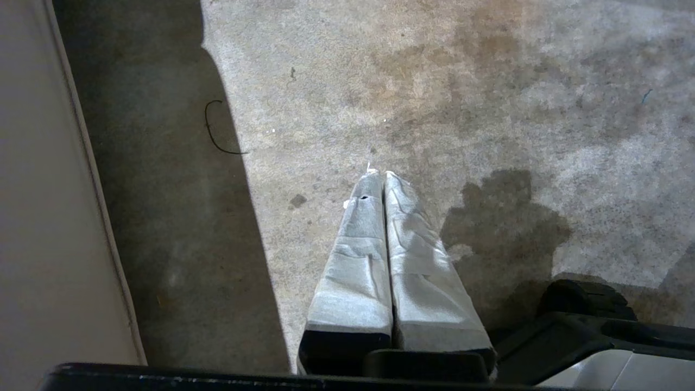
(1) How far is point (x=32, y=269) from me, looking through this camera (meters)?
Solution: 0.292
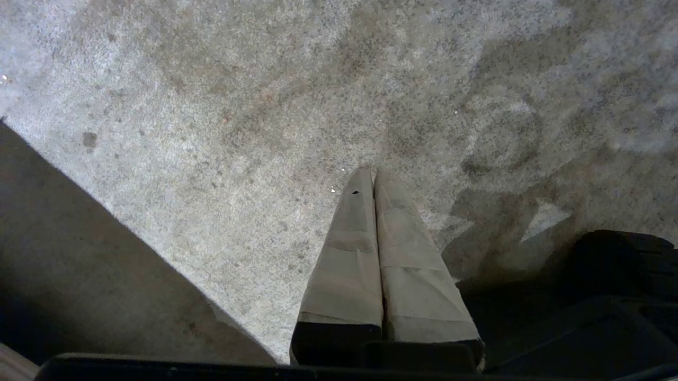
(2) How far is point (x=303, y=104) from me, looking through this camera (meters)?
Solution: 0.410
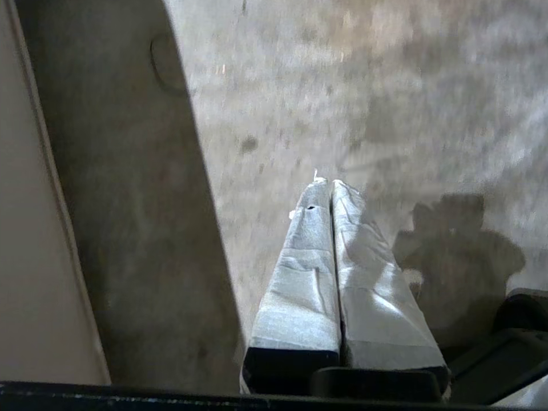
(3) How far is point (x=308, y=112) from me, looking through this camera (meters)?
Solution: 0.526
